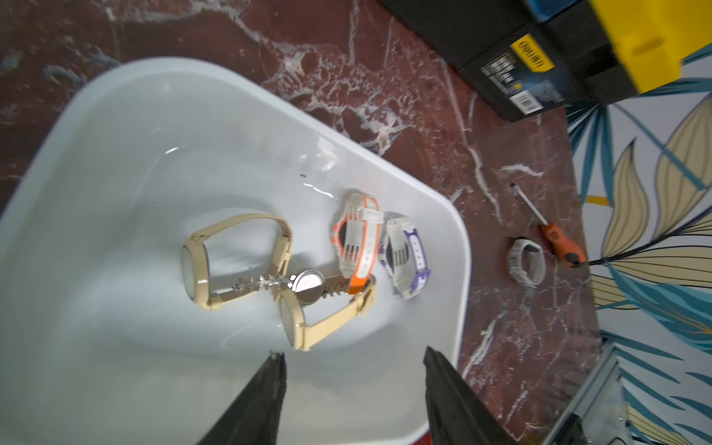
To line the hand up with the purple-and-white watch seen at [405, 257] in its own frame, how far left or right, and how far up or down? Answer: Right: 4.3 centimetres, down: 3.6 centimetres
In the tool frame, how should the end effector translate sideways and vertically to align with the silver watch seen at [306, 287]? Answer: Left: 3.6 centimetres, down: 3.5 centimetres
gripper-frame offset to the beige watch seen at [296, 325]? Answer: Left: 3.6 centimetres, down: 3.4 centimetres, forward: 4.7 centimetres
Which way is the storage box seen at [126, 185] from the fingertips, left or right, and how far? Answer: Left: 12.8 centimetres
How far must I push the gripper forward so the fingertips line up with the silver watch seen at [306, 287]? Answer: 8.0 centimetres
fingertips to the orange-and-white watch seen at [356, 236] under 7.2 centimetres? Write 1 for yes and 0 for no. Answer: 0
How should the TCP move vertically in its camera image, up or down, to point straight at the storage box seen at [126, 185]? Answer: Up
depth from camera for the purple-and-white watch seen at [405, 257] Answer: 21.6 centimetres
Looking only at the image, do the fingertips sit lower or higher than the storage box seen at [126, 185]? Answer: Lower
